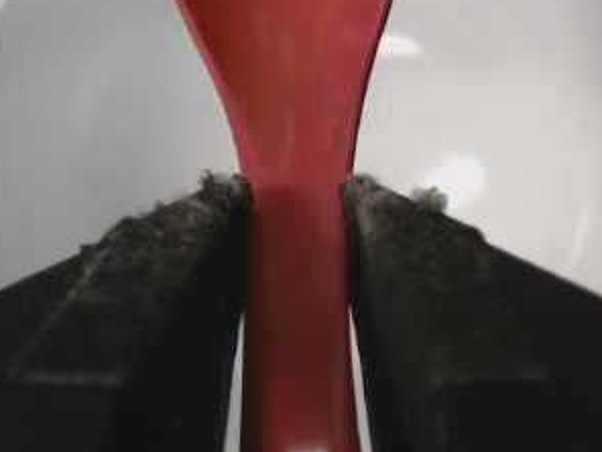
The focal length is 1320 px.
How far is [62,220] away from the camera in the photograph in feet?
1.002

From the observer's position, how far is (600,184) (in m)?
0.280

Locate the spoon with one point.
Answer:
(283, 9)

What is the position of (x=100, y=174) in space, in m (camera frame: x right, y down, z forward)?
(-0.047, -0.012, 0.313)

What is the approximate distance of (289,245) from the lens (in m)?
0.161

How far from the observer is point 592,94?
27.8 cm

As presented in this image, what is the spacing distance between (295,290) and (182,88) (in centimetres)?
16.7

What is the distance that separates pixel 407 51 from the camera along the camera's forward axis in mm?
318

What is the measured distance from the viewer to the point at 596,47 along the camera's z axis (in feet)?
0.892

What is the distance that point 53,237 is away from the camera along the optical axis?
0.995ft

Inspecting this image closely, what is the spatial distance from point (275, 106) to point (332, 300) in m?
0.029

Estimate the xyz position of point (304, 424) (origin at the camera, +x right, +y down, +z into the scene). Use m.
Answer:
(0.000, 0.022, 0.149)

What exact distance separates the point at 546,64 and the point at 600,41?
0.071 ft

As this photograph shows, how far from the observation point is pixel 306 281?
0.159 meters

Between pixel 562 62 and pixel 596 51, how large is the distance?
13 millimetres
